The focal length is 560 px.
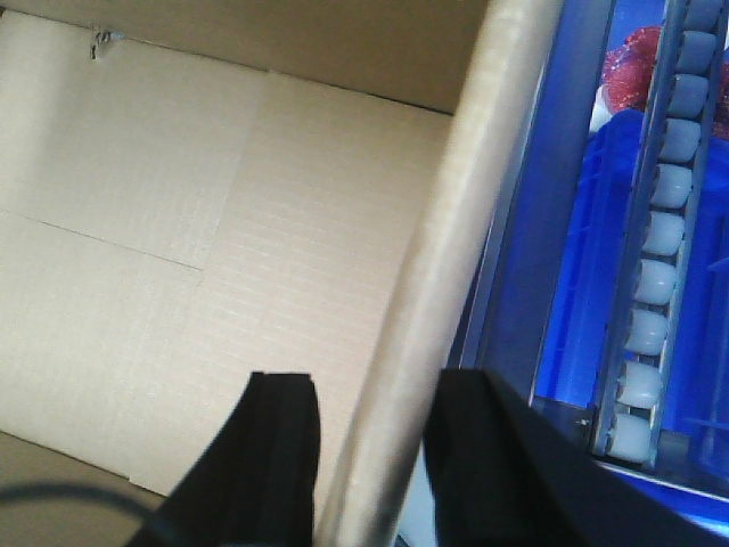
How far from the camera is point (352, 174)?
0.333 m

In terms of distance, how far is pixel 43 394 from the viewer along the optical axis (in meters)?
0.337

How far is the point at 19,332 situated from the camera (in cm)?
34.6

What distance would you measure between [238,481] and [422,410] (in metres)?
0.038

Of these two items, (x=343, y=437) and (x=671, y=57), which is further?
(x=671, y=57)

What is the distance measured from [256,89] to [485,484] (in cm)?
31.0

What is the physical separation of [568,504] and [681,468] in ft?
1.192

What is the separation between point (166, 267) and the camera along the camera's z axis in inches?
13.44

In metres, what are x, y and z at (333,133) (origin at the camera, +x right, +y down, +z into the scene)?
(-0.017, -0.072, 0.337)

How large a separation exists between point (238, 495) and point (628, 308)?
0.395 meters

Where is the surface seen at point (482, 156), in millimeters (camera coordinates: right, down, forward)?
(21, -17, 99)

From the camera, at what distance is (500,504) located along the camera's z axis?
0.258 ft

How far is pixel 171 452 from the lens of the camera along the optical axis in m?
0.319

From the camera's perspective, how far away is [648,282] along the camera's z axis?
1.349 feet

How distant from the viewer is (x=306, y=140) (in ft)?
1.114

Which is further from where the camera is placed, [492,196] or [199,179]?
[199,179]

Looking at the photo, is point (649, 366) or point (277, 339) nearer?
point (277, 339)

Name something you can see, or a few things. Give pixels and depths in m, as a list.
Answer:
- box (172, 228): 0.344 m
